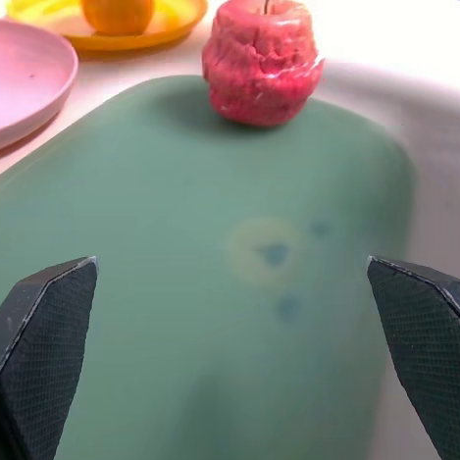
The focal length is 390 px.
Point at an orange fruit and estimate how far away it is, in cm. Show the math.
Pixel: (111, 17)
Edges: (85, 18), (151, 18)
Size in pixels = 151 - 85 = 66 px
Actual size ≈ 5.9 cm
Depth = focal length · actual size / size in pixels = 390 · 5.9 / 66 = 34.9 cm
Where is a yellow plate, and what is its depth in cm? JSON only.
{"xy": [176, 17], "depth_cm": 38.9}
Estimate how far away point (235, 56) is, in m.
0.22
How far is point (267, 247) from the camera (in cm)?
18.7
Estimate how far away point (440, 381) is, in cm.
7.1
